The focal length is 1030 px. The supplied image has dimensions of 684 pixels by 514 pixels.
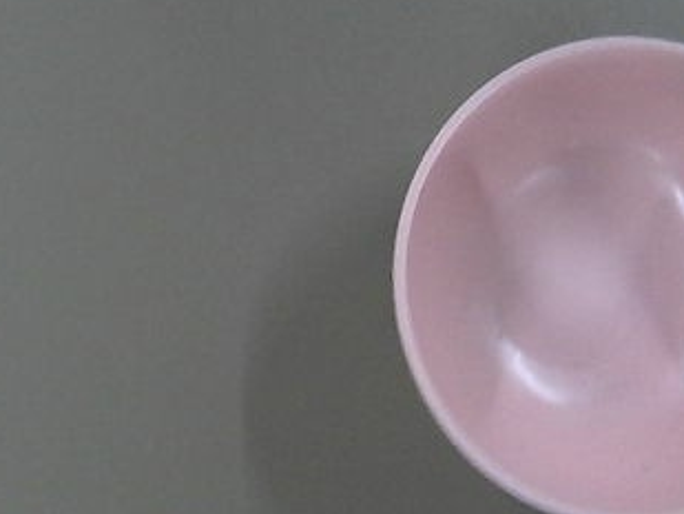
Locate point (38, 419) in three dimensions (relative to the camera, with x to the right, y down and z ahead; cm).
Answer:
(-10.0, 5.4, 33.6)

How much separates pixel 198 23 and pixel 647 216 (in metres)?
0.166

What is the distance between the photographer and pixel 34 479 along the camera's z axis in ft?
1.098

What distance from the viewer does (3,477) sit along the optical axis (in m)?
0.334

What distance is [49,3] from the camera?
34.6 cm

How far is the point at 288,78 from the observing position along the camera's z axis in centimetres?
35.1

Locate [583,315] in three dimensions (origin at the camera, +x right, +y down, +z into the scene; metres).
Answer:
(0.081, 0.020, 0.349)

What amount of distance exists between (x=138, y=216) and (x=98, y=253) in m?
0.018

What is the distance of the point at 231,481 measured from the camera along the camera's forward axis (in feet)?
1.115

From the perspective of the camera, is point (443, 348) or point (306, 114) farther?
point (306, 114)

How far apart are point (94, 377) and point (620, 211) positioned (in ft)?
0.609

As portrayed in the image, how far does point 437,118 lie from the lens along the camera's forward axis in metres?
0.355

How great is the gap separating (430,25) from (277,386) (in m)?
0.135

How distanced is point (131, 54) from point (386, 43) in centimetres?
8.8

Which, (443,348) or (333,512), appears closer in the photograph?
(443,348)

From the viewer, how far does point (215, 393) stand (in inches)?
13.45

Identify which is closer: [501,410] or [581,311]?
[501,410]

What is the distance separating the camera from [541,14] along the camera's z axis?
0.360 m

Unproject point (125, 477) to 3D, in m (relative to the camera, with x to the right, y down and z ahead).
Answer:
(-0.072, 0.073, 0.337)

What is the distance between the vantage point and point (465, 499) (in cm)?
34.6

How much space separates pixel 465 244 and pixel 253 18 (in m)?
0.107
